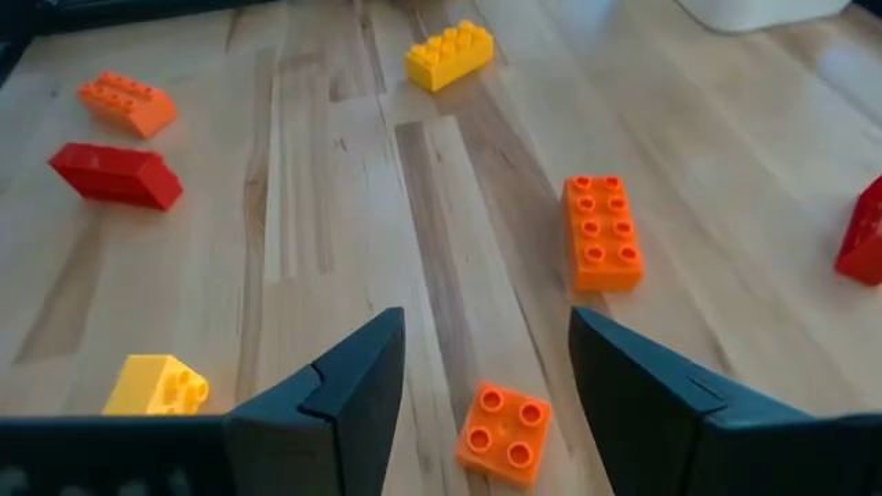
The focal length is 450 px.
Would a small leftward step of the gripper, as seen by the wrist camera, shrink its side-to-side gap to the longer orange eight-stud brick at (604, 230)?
no
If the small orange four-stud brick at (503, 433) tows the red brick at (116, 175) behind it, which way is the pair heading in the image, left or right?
right
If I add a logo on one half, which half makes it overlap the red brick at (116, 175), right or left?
left
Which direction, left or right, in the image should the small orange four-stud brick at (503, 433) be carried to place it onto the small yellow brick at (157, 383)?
left
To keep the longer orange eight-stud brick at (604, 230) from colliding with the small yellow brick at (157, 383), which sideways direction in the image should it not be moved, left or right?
left
